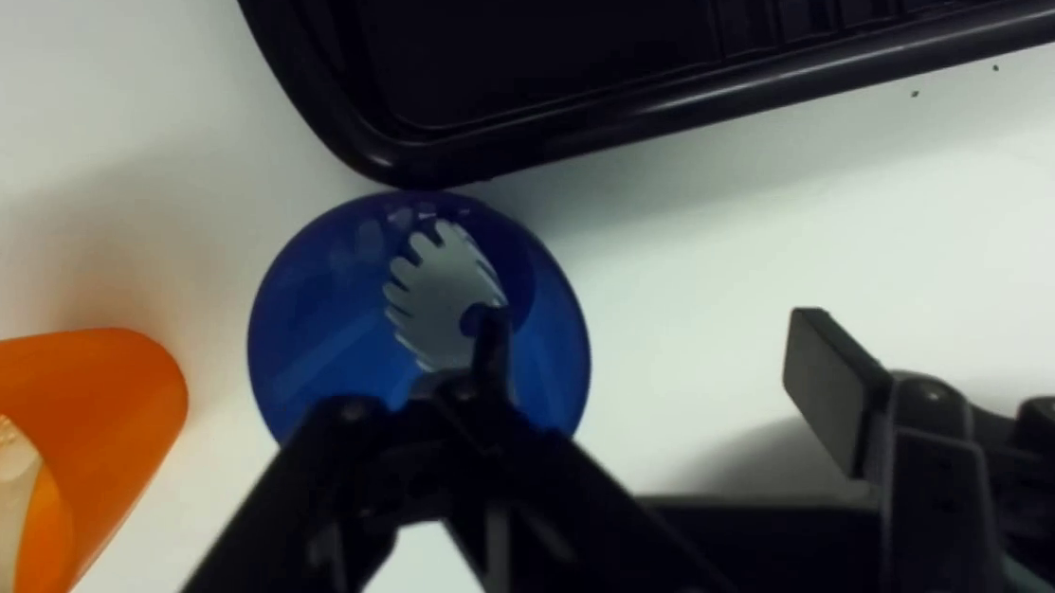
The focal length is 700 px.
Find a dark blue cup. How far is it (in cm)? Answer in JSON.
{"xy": [362, 318], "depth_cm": 20.3}
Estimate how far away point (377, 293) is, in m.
0.209
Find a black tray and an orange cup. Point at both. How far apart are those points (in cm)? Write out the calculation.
Black tray: pixel (627, 118), depth ≈ 19.2 cm
Orange cup: pixel (86, 422), depth ≈ 18.6 cm
Difference in the image plane ≈ 16.7 cm
Depth difference = 19.2 - 18.6 = 0.6 cm
Distance = √(difference in the image plane² + depth difference²) = √(16.7² + 0.6²) = 16.7 cm
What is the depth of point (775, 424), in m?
0.235
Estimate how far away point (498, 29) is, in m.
0.215
